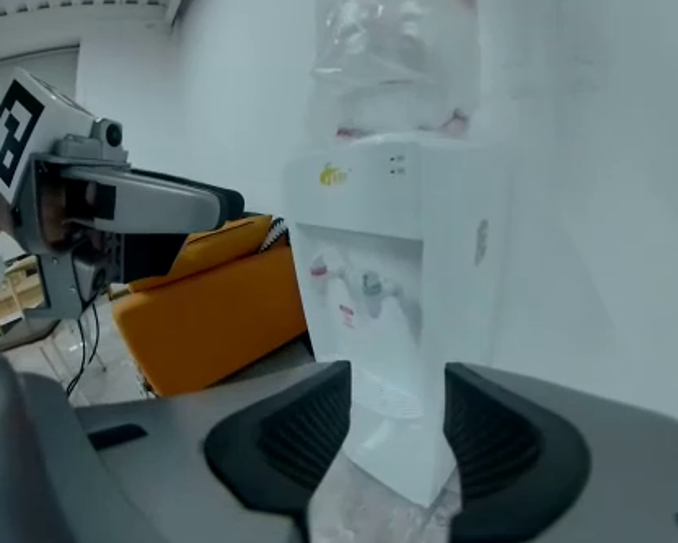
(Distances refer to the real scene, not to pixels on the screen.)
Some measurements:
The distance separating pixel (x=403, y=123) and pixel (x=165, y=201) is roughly 30.1 centimetres.
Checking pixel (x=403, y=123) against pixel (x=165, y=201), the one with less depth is pixel (x=165, y=201).
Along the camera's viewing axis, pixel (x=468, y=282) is 30.0 centimetres out.
